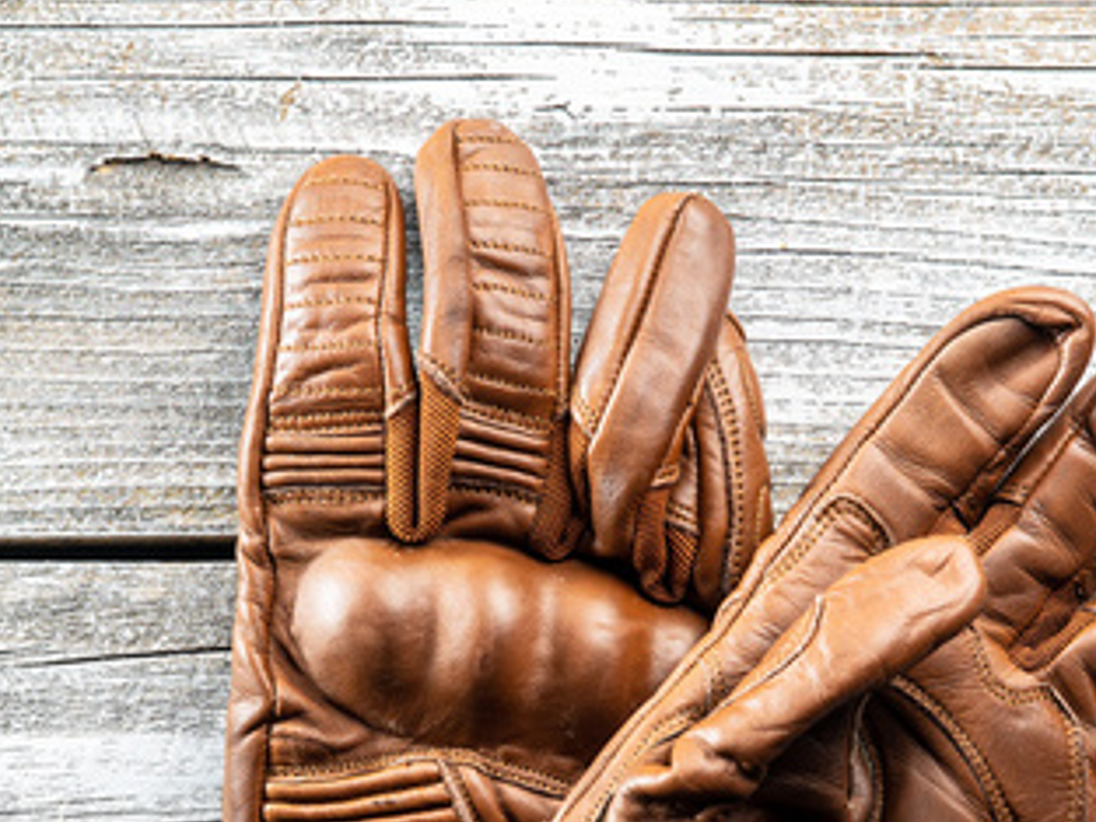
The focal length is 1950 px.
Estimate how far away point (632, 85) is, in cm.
49.1
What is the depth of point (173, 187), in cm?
48.8
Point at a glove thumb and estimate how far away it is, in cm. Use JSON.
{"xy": [765, 767], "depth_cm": 39.3}
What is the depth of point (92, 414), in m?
0.486
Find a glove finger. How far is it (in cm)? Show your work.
Location: (484, 351)
Endpoints: (484, 536), (488, 120)
Apparent span = √((488 - 484)² + (536 - 120)²) = 416 px
Physical span ≈ 9.6 cm
Depth = focal length × physical span / apparent span = 1950 × 9.6 / 416 = 45.0 cm
